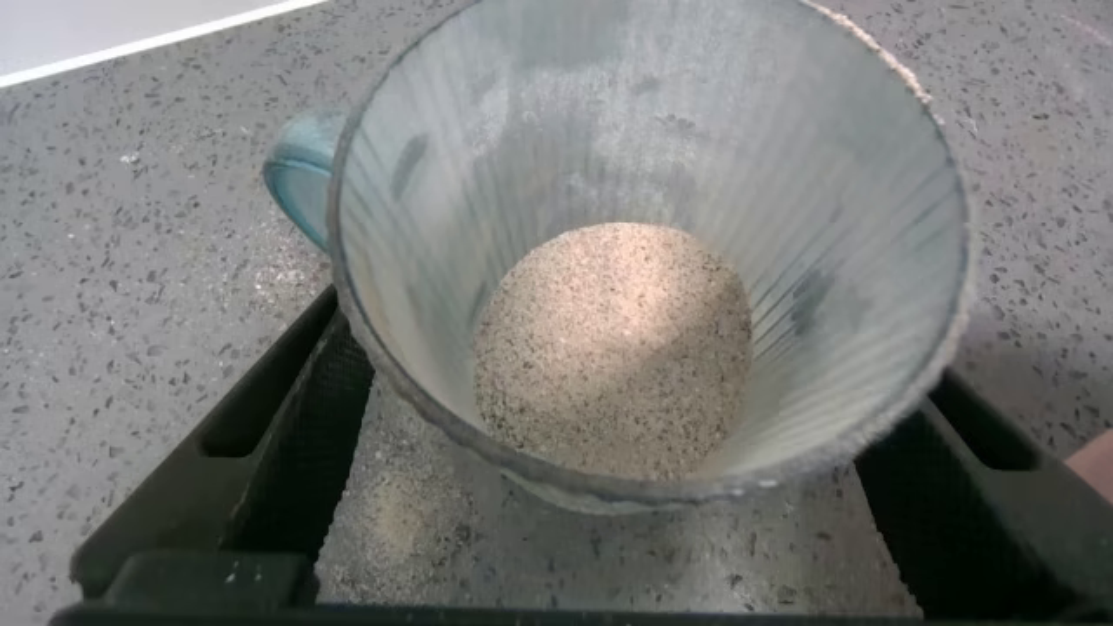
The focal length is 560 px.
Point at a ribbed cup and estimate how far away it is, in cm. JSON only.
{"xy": [818, 192], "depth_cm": 10.3}
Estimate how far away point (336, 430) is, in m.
0.094
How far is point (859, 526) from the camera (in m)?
0.155
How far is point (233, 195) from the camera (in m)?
0.206
